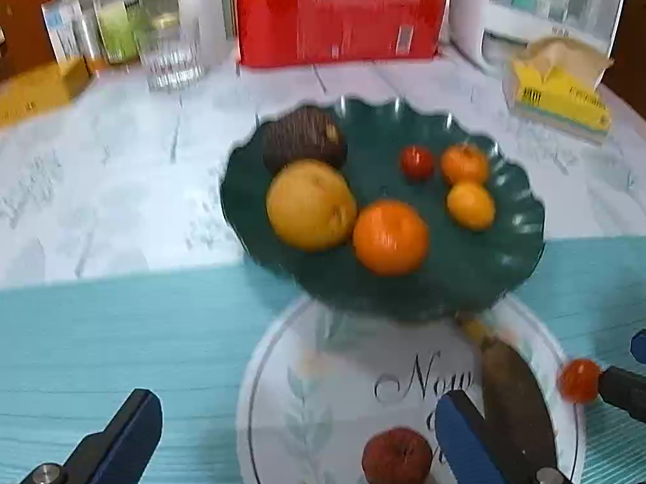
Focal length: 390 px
Horizontal move in the image needed to bring the orange at (389, 235) to the yellow box at (46, 88): left.
To be horizontally centred in the photo, the green plate at (467, 271) would need to move left.
The vertical direction in the picture that takes the orange at (389, 235) to the wrinkled dark red fruit at (396, 455) is down.
The way the wrinkled dark red fruit at (396, 455) must go, vertically in the frame, to land at the green plate at (467, 271) is up.
the depth move for the yellow box at (46, 88) to reach the orange at (389, 235), relative to the camera, is closer
Judged by distance to the camera, the green plate at (467, 271) versus the yellow box at (46, 88) is closer.
